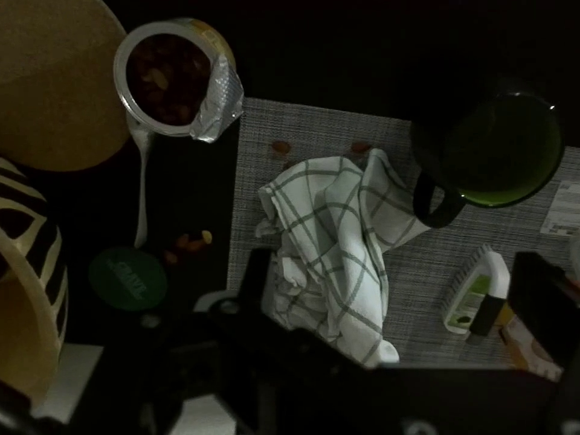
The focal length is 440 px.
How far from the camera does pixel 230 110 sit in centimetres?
37.9

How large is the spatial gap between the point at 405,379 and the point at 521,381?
0.03 m

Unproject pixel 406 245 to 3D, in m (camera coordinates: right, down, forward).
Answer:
(0.127, 0.031, 0.479)

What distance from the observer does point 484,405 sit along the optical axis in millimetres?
84

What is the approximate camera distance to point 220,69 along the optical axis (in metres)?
0.34

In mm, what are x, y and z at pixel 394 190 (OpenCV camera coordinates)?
(97, -25, 407)

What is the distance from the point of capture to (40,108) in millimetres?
417

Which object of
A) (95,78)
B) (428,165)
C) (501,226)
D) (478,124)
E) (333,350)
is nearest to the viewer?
(333,350)

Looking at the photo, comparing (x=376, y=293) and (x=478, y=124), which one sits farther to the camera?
(x=376, y=293)

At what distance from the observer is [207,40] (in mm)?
342

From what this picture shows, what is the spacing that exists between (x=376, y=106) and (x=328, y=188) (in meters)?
0.09

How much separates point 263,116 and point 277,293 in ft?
0.57

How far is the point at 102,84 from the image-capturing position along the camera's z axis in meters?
0.40

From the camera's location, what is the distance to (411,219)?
41.2 centimetres

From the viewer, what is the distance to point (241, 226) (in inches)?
18.68

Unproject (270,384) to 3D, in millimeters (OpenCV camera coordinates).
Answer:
(-4, 35, 94)

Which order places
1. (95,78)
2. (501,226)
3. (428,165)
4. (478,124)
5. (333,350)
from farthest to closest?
1. (501,226)
2. (95,78)
3. (428,165)
4. (478,124)
5. (333,350)

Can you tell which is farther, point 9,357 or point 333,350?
point 9,357

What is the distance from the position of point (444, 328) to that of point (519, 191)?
0.835 ft

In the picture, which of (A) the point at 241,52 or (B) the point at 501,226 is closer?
(A) the point at 241,52

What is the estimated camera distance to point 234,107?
38.8cm

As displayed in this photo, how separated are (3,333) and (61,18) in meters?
0.30
